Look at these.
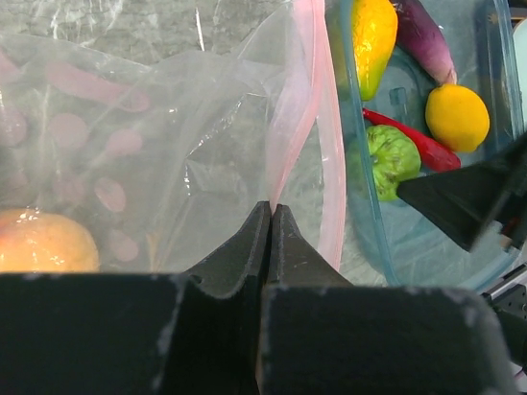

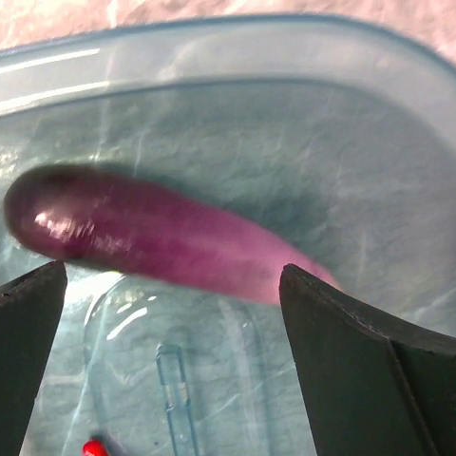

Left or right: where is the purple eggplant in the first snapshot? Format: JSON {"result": "right"}
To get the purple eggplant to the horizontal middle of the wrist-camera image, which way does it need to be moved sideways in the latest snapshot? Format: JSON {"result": "right"}
